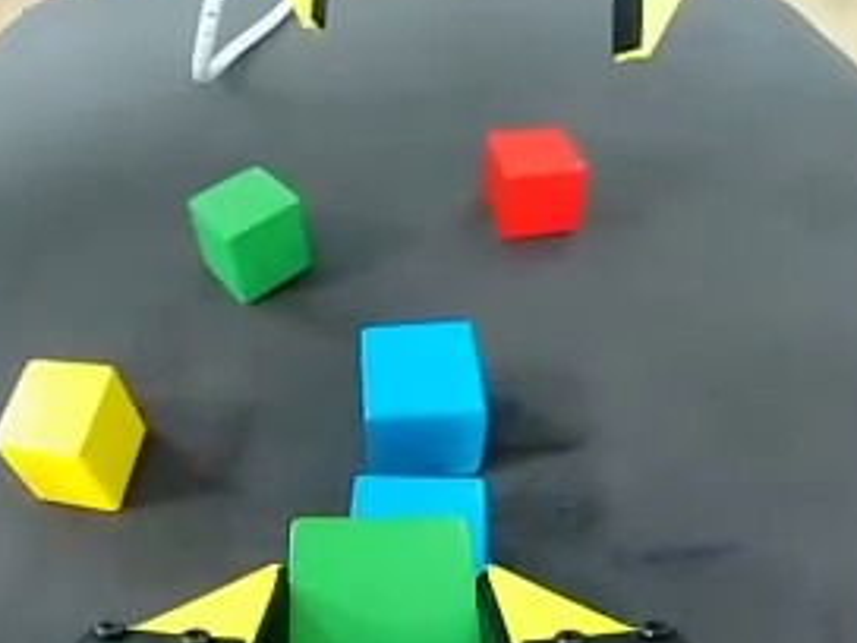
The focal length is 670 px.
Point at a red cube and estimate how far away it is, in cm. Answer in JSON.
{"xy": [537, 181], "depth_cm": 23.1}
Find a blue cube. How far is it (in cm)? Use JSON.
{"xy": [420, 370], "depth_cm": 16.9}
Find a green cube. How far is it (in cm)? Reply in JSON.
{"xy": [250, 231], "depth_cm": 21.1}
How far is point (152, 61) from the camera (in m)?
0.37
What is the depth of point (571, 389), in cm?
20.0
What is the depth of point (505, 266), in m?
0.24
